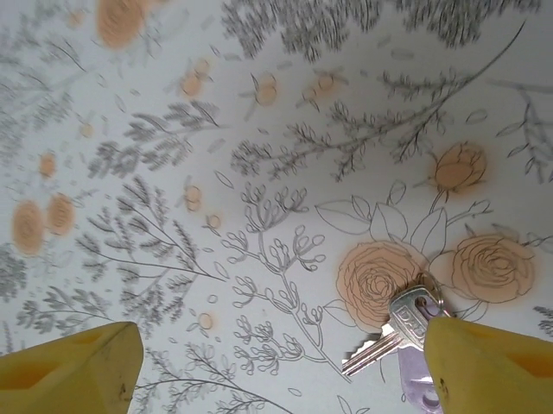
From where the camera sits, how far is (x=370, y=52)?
143 mm

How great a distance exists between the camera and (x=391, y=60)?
0.459ft

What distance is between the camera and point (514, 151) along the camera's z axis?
12.2cm

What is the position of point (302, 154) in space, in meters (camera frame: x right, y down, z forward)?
(0.011, -0.024, 0.158)

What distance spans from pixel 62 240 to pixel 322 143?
0.198 m

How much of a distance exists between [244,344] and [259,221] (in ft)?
0.212

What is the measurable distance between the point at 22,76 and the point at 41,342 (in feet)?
0.664

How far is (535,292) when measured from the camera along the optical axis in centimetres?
12.0

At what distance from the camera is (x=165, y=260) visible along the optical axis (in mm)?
195

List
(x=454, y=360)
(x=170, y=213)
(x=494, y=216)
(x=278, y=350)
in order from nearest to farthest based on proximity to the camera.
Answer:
1. (x=454, y=360)
2. (x=494, y=216)
3. (x=278, y=350)
4. (x=170, y=213)

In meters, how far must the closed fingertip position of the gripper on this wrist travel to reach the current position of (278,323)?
0.074

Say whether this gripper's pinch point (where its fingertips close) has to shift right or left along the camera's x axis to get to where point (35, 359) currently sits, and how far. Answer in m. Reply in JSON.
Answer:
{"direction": "left", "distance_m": 0.052}

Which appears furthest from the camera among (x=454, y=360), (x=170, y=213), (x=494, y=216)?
(x=170, y=213)

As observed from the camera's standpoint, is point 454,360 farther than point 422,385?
No

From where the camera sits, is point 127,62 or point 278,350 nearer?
point 278,350

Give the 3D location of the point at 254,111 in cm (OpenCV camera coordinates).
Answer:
(-1.2, -4.7, 16.8)

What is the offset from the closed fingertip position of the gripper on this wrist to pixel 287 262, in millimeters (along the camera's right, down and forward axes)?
(3, -9, 69)

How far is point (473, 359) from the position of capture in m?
0.072

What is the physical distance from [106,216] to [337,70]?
166mm

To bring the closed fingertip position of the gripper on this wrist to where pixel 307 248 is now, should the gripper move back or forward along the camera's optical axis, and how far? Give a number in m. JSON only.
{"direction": "forward", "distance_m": 0.064}

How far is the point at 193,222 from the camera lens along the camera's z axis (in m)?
0.186

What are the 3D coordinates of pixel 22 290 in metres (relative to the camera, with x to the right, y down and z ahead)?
(-0.200, 0.065, 0.259)

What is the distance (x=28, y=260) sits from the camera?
25.5 centimetres

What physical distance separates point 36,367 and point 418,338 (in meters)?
0.127

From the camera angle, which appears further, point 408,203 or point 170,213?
point 170,213

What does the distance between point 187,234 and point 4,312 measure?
0.203 meters

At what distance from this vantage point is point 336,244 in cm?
15.2
